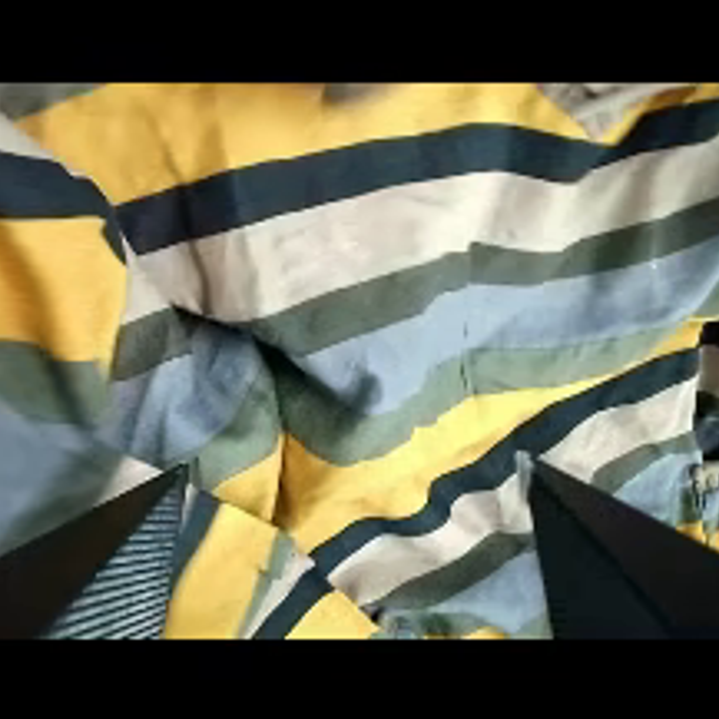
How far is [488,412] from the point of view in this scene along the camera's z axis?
28.8cm

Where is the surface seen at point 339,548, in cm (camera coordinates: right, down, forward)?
(-0.7, 6.8, 28.5)

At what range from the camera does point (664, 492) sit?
0.360 m

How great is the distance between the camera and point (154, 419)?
0.695ft

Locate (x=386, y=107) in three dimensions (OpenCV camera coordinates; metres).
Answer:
(0.007, -0.070, 0.223)

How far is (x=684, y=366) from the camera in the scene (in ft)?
1.098

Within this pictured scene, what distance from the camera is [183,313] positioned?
22.3cm

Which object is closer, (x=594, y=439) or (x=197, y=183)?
(x=197, y=183)

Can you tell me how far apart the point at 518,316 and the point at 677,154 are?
7.9 cm

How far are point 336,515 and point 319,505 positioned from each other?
28 mm

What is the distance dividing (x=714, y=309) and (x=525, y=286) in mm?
89

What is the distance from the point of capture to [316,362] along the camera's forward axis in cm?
22.8

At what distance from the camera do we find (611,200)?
0.924ft

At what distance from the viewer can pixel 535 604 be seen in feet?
1.084

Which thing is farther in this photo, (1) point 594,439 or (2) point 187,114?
(1) point 594,439

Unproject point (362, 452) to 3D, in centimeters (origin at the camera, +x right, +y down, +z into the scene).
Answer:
(0.1, 2.8, 23.9)

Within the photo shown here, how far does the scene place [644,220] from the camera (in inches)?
11.33

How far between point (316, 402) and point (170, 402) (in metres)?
0.045

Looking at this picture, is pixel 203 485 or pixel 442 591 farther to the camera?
pixel 442 591

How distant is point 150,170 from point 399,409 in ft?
0.322

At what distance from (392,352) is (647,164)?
12.1cm
